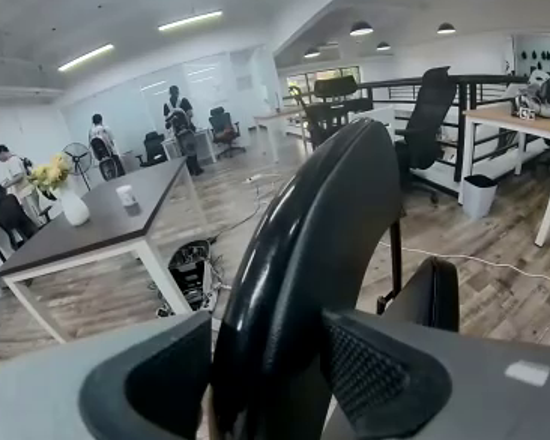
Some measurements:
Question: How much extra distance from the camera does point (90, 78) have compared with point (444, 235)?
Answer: 2.31 meters

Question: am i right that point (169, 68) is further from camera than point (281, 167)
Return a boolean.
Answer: true

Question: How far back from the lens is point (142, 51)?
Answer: 3.78 meters

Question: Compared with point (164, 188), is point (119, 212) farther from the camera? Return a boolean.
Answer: false

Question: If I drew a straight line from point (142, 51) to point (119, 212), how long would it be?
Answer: 5.19 meters

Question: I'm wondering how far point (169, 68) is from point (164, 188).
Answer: 4.86 meters

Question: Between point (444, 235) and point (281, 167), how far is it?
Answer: 2.48 meters

